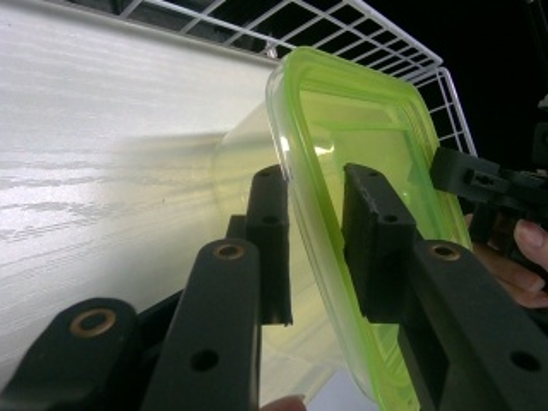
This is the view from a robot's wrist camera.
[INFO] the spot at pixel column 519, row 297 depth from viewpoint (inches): 9
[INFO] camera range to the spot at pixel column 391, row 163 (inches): 8
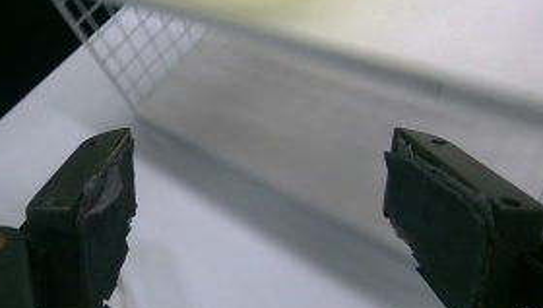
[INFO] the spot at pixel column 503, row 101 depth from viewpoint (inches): 7
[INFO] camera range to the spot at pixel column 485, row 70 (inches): 7
